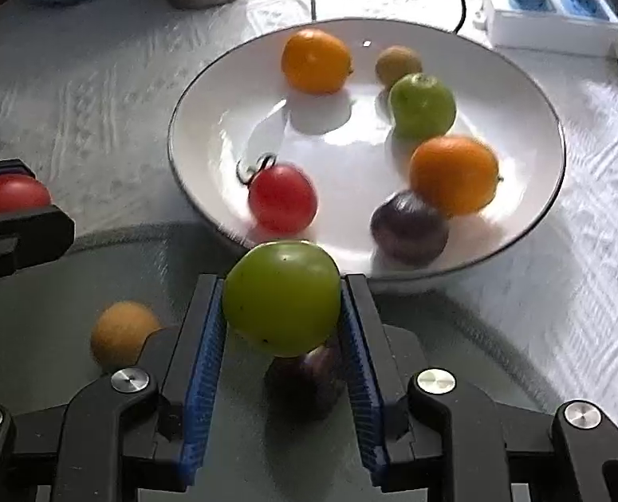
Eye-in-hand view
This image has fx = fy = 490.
camera to point (556, 180) distance pls
Roughly is fine.
Estimated at 176 mm.
Estimate how far point (231, 76) lies from point (556, 180) in the physical scene. Roughly is fine.
About 167 mm.
Between point (314, 343) and point (231, 76), which is further from where the shot was taken?
Farther: point (231, 76)
